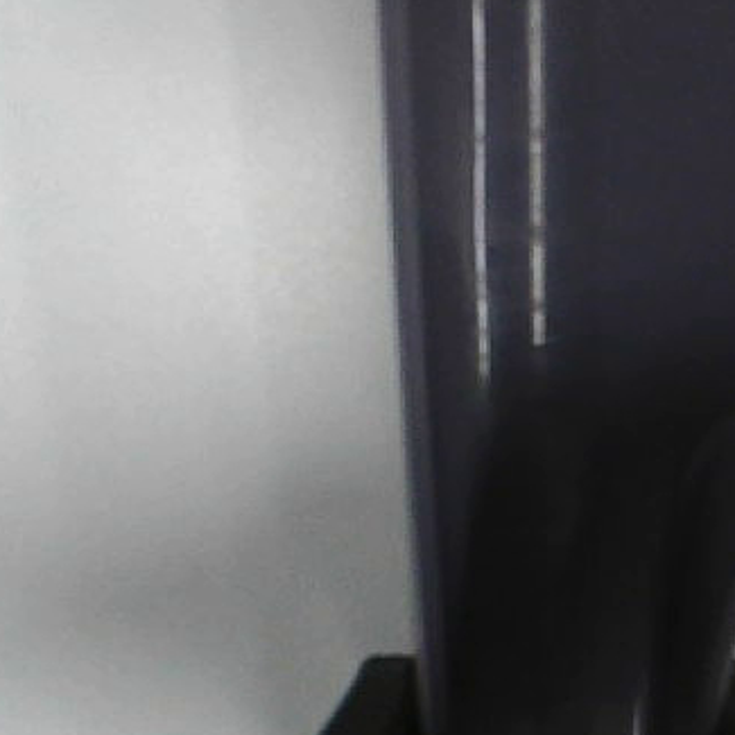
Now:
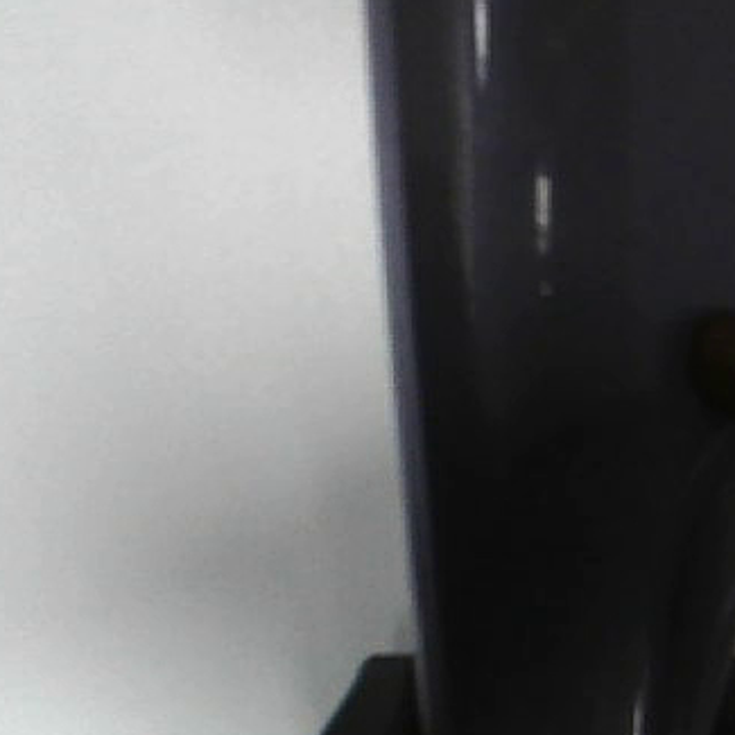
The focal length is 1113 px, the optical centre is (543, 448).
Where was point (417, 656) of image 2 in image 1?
on the gripper
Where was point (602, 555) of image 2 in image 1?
moved
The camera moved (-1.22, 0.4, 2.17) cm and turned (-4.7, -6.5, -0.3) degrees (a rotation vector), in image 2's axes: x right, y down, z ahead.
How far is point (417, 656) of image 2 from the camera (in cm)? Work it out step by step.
Same point in image 1: it moves with the camera, so can't triangulate
Estimated depth ≈ 11.9 cm
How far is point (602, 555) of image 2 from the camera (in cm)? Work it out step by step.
Same point in image 1: it moved, so can't triangulate
Estimated depth ≈ 12.0 cm
